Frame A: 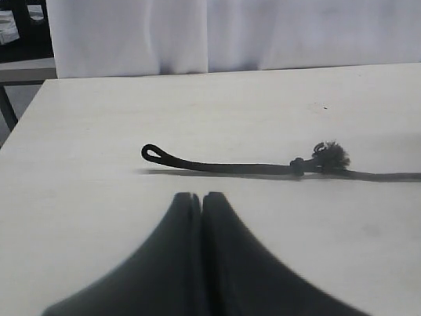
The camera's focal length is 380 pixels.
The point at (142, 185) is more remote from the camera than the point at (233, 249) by 34.3 cm.
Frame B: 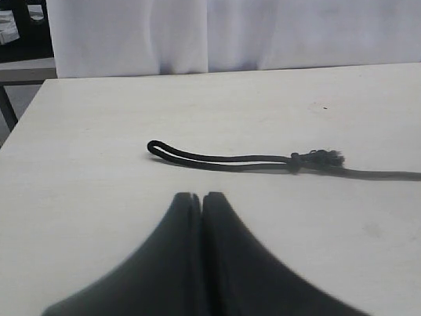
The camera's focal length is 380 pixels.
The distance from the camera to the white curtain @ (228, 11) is 62.7 cm.
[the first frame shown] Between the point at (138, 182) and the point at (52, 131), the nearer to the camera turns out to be the point at (138, 182).
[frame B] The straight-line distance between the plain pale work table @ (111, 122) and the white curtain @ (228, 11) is 26.9 cm.
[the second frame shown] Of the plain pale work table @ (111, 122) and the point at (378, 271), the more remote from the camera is the plain pale work table @ (111, 122).
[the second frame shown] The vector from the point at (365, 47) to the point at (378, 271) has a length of 47.4 cm.
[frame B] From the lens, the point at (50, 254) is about 35.0 cm away.
